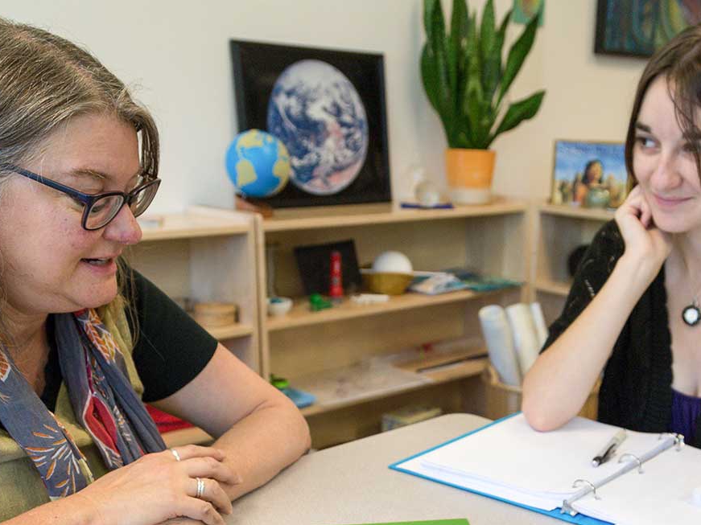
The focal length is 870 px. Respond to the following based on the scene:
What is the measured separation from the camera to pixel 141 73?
2578 millimetres

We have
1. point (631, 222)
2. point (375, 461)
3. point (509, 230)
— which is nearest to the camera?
point (375, 461)

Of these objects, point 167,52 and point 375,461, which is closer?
point 375,461

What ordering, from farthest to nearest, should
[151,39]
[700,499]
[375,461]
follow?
[151,39] > [375,461] > [700,499]

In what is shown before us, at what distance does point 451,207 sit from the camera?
3.02 metres

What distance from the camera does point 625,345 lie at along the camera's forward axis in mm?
1690

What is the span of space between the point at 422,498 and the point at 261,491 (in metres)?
0.24

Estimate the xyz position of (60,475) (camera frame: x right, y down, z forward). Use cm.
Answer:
(-36, 27, 119)

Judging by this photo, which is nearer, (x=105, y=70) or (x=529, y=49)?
(x=105, y=70)

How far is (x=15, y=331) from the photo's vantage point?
128cm

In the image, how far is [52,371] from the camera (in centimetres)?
135

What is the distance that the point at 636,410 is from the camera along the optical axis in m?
1.66

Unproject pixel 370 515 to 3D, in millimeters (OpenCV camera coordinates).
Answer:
(28, 331, 1155)

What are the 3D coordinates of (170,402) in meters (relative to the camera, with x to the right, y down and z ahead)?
(-0.30, 0.24, 1.54)

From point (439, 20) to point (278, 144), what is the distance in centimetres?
78

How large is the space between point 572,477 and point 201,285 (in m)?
1.71

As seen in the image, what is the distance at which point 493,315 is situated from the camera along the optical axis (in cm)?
262

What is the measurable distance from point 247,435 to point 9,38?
64 cm

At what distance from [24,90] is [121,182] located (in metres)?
0.16

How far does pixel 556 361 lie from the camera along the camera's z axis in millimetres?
1519

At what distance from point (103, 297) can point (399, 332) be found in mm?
2150

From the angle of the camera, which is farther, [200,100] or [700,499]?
[200,100]

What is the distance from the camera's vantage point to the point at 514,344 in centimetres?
267
